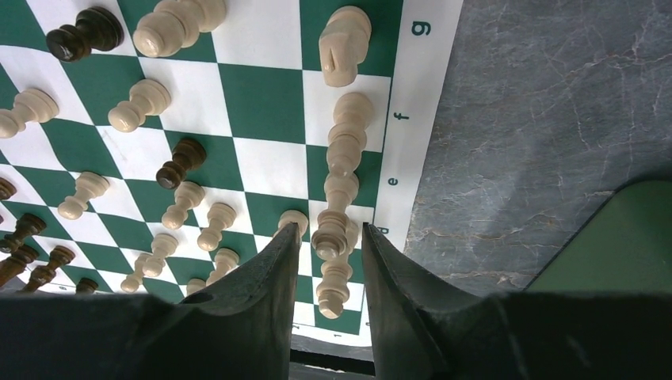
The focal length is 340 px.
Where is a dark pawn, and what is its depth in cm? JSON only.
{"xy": [97, 32], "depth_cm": 13.2}
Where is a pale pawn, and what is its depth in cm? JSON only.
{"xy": [92, 185], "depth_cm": 19.8}
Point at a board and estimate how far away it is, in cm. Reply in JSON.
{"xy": [253, 103], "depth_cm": 15.5}
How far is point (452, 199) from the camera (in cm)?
17.6
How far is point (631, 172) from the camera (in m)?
0.15
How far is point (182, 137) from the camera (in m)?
0.17
